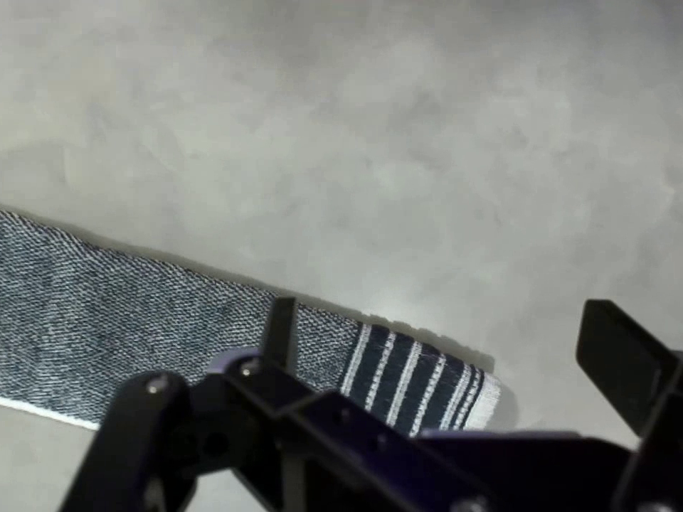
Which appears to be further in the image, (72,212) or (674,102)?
(72,212)

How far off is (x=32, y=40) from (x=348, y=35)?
22.2cm

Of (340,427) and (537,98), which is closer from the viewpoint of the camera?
(340,427)

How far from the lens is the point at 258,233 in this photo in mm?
384

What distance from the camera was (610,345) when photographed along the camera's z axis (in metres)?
0.143

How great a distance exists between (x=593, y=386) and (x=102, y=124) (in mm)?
411

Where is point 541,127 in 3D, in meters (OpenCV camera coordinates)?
(0.137, -0.088, 0.359)

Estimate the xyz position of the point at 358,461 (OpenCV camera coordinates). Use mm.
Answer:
(3, 32, 80)

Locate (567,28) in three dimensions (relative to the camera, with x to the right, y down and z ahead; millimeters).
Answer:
(150, -151, 346)

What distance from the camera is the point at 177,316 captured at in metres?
0.386

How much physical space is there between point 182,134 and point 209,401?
11.82 inches

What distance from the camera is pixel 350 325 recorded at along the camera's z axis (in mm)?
376

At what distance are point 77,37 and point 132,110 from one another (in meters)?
0.061

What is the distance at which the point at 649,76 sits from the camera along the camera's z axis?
0.350m

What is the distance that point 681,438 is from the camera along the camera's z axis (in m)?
0.086

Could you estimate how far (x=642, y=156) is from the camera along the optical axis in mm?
360

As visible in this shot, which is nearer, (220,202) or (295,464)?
(295,464)

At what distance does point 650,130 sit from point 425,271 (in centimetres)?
18.0

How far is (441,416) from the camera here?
37.7 cm

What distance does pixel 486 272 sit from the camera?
381mm

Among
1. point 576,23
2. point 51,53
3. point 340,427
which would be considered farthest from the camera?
point 51,53

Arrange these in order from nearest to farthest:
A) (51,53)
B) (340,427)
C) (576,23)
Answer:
1. (340,427)
2. (576,23)
3. (51,53)

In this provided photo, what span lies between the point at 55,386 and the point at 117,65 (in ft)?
0.814
